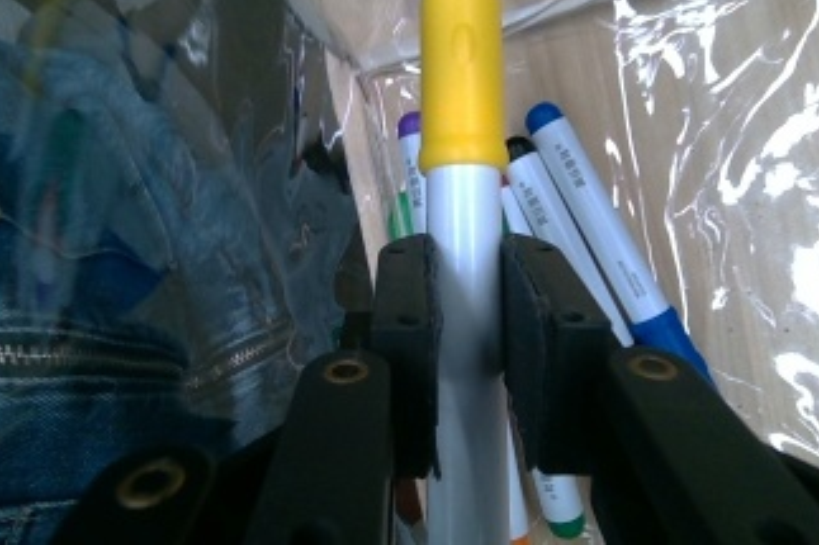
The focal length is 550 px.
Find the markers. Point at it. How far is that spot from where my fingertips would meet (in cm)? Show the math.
Where the fingertips would meet: pixel (461, 273), depth ≈ 11.2 cm
Markers: pixel (592, 229), depth ≈ 20.4 cm
Ahead = object depth - fingertip depth = 20.4 - 11.2 = 9.2 cm
Right of the fingertips ≈ 5.6 cm
Down from the fingertips ≈ -1.1 cm
Straight-line distance = √(ahead² + right² + down²) = √(9.2² + 5.6² + (-1.1)²) = 10.8 cm
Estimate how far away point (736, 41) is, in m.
0.212
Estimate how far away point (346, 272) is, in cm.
24.3
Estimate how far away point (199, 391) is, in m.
0.248
